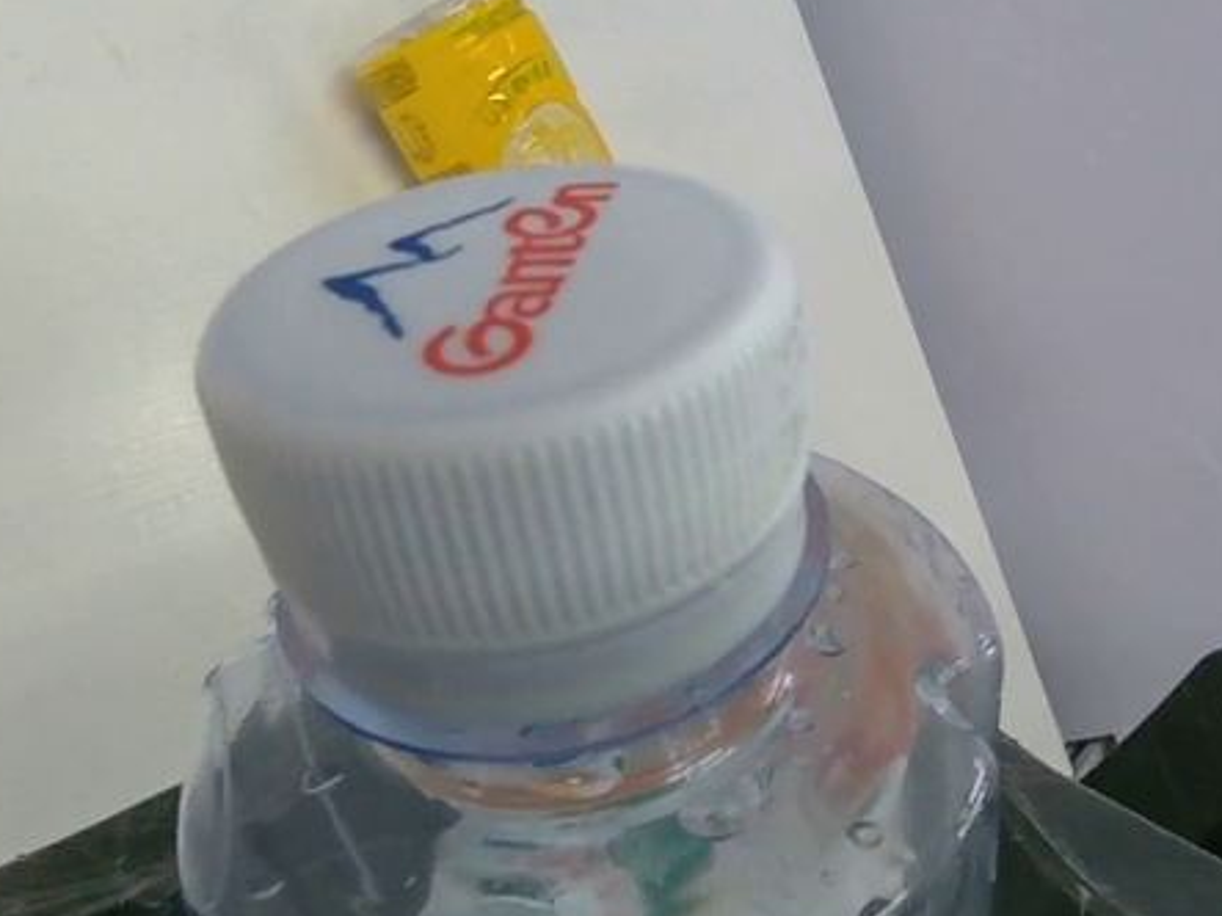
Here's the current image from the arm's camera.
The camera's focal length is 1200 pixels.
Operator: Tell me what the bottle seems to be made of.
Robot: The bottle seems to be made of clear plastic.
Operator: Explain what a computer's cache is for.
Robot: A cache keeps frequently used data close at hand so the computer can get to it faster.
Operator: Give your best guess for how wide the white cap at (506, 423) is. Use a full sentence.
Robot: The width across the white cap at (506, 423) works out to 1.5 in.
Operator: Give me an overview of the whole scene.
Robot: A capped bottle fills much of the view, seen close up from above. Behind it, a small yellow packet lies on a pale surface, with a plain pale lavender-grey area to the right. Dark gripper-like parts show at the lower left and right edges.
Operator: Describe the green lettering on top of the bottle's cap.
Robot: The lettering on top of the cap is red, not green, and it reads "Ganten".
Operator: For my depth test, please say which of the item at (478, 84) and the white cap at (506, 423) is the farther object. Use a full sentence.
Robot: Of the two, the item at (478, 84) and the white cap at (506, 423), the farther is the item at (478, 84).
